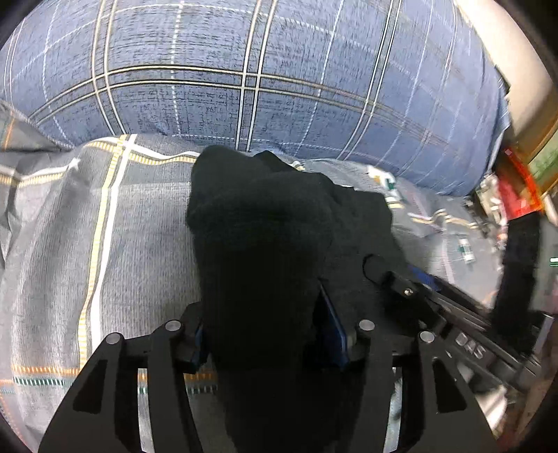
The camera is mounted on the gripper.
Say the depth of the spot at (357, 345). 6.7 centimetres
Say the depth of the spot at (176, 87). 15.7 centimetres
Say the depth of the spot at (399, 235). 23.3 centimetres
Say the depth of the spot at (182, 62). 14.0 centimetres
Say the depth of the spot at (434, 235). 25.4 centimetres
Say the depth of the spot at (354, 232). 13.9 centimetres
